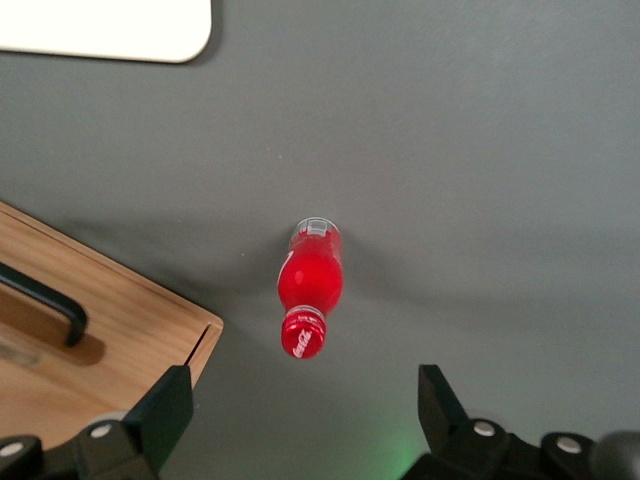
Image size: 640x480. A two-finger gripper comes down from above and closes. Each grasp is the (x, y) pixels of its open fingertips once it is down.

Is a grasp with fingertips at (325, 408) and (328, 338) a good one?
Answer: No

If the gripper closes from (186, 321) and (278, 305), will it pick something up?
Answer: No

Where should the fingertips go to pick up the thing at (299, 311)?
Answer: [[266, 328], [346, 308]]

